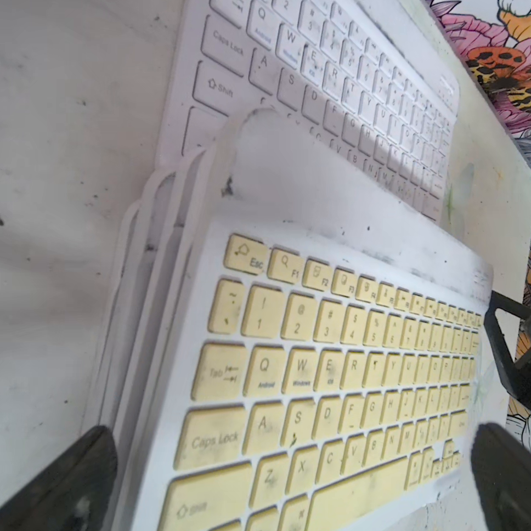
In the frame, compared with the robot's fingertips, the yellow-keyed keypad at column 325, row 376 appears higher.
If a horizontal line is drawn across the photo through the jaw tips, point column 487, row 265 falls above it.
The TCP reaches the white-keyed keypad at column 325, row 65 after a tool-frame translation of 1.3 cm right, 7.7 cm up and 14.6 cm forward.
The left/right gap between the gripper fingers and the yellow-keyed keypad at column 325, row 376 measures 0.9 cm right.
